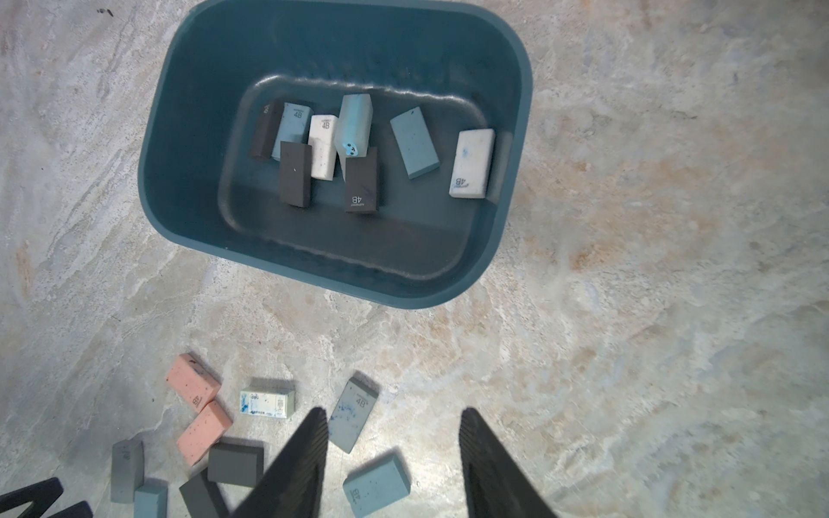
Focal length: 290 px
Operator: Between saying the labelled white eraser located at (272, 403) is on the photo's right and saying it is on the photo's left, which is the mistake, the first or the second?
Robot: the first
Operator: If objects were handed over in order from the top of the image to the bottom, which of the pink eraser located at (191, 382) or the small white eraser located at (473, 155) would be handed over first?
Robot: the small white eraser
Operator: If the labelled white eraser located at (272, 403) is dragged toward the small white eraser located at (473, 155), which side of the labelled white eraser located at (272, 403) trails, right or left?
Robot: left
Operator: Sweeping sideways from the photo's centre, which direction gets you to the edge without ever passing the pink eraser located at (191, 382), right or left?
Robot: right
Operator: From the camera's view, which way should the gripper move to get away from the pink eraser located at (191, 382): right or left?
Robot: right
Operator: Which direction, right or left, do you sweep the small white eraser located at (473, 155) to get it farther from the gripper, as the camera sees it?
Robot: right
